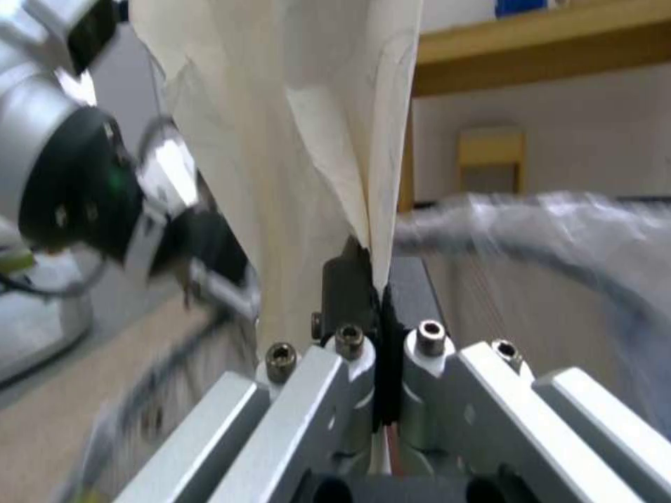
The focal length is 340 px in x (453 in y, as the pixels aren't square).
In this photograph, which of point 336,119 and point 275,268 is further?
point 275,268

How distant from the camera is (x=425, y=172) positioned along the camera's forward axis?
2227 millimetres

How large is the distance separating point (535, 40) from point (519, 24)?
91 mm

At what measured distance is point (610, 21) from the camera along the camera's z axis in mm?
1434

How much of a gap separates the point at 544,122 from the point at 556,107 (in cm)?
7.8

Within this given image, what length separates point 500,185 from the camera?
204.7 centimetres

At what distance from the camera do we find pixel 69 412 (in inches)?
37.26

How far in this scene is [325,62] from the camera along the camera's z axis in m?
0.124

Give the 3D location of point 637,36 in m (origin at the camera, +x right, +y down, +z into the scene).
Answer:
(1.339, -0.717, 1.502)

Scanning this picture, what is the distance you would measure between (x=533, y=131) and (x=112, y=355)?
220.6 centimetres

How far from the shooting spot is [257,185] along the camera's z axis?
14.3 centimetres

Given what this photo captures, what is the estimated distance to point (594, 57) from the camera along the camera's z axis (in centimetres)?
164.8

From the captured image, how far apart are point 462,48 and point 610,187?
102.8cm

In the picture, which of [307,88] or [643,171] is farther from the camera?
[643,171]

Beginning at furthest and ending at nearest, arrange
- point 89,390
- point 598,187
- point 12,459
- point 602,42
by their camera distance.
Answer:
point 598,187
point 602,42
point 89,390
point 12,459

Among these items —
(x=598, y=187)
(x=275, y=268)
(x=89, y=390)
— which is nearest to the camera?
(x=275, y=268)

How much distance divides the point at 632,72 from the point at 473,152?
83.2 centimetres

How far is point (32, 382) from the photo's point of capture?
1.071 metres

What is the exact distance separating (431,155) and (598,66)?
0.896 meters

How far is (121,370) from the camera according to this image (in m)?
1.073

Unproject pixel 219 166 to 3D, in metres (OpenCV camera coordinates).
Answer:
(-0.048, -0.026, 0.142)

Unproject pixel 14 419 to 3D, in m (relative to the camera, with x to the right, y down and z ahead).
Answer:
(-0.887, 0.348, 0.942)

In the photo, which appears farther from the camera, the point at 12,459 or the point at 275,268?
the point at 12,459
